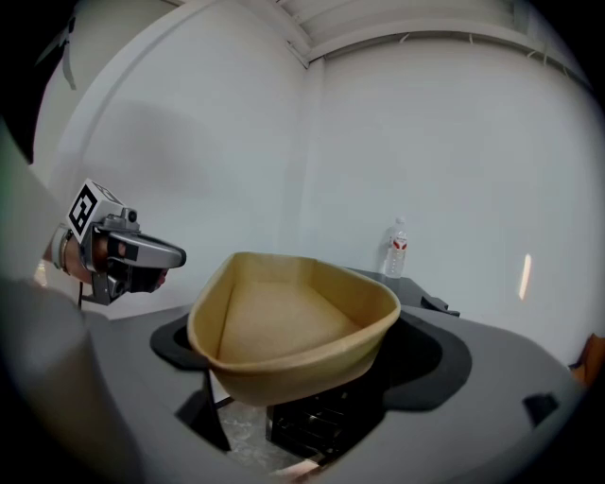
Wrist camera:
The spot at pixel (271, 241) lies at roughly 78 centimetres from the camera.
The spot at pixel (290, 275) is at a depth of 17 centimetres.
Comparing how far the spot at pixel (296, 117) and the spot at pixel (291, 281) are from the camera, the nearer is the spot at pixel (291, 281).
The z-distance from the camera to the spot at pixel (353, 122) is 63 centimetres.
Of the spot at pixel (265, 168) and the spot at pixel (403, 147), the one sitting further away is the spot at pixel (265, 168).
